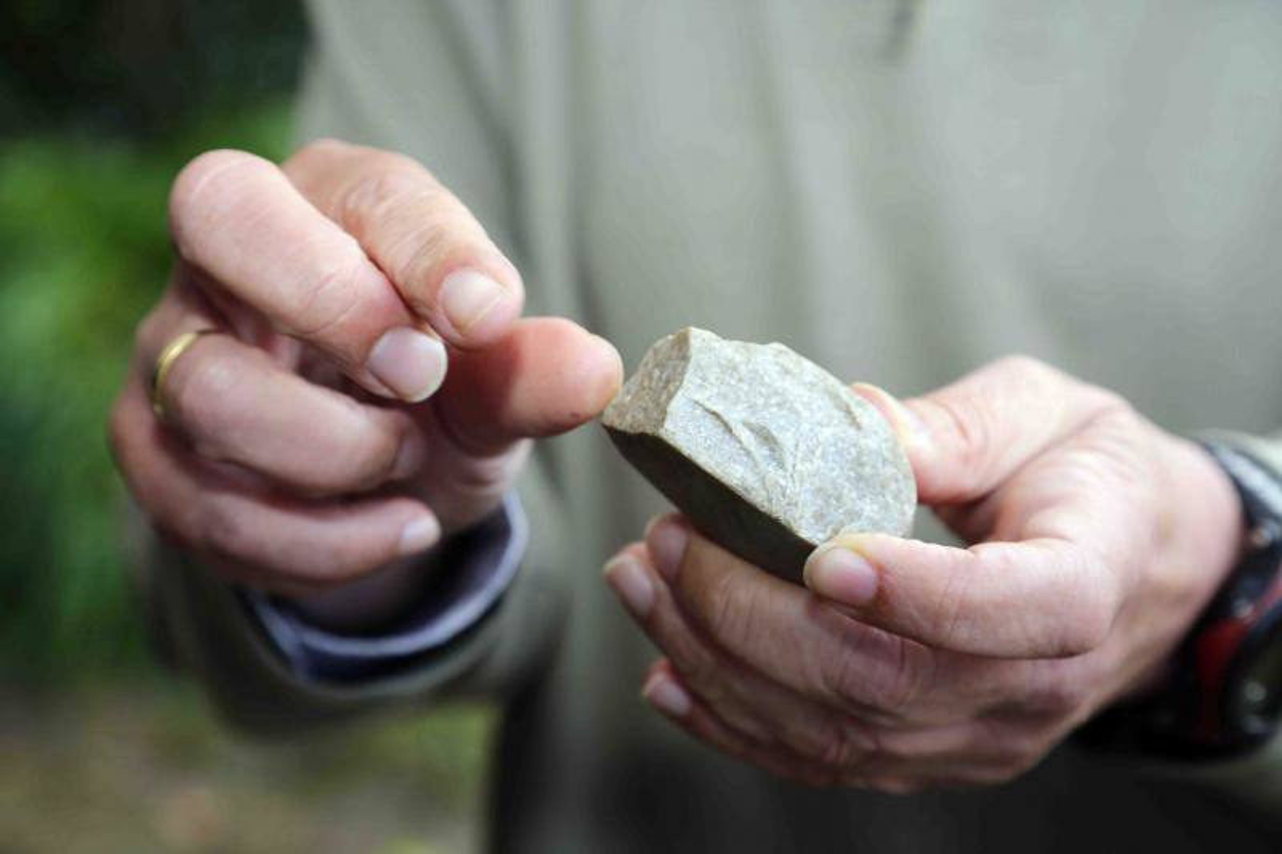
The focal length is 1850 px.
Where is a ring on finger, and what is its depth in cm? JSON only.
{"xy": [169, 364], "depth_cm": 44.5}
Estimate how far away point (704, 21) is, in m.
0.531
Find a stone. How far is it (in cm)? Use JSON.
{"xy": [761, 449], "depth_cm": 41.2}
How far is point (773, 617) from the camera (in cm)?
43.1
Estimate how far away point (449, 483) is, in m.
0.475
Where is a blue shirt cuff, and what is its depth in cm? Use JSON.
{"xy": [423, 625], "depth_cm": 52.0}
